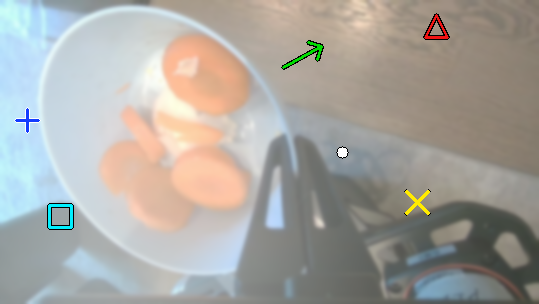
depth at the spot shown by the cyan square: 38.5 inches.
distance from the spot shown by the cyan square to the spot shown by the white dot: 40.4 inches.
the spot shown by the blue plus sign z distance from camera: 37.2 inches.
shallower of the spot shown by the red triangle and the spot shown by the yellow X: The spot shown by the red triangle.
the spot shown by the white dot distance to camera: 29.7 inches.
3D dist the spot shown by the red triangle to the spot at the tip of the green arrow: 10.1 inches.
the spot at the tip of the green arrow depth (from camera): 26.4 inches.
